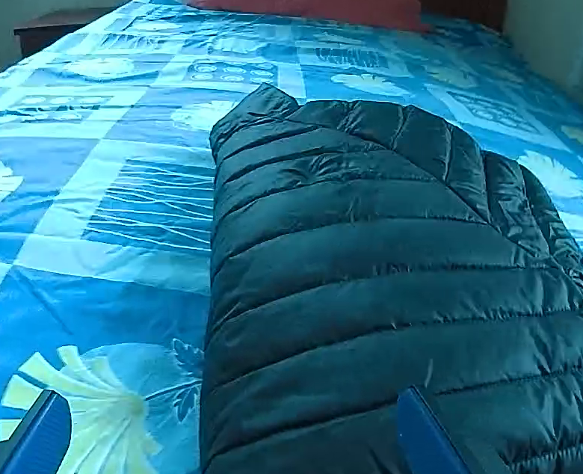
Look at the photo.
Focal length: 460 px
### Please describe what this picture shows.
A dark quilted jacket lies folded on a bed covered with a blue floral patterned sheet, with the tips of a gripper visible at the bottom and a reddish item at the far end.

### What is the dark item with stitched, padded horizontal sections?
A quilted puffer jacket

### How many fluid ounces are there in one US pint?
16 fluid ounces

### what depth is point (36, 46) at
In centimeters, please. A rough figure will do.
156

### How far does the camera sit from point (85, 12)? In centimeters, please. A rough figure will do.
170

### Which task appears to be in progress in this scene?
Folding a jacket on a bed

### Camera distance of point (200, 231)? In centimeters, please. A rough figure will do.
39

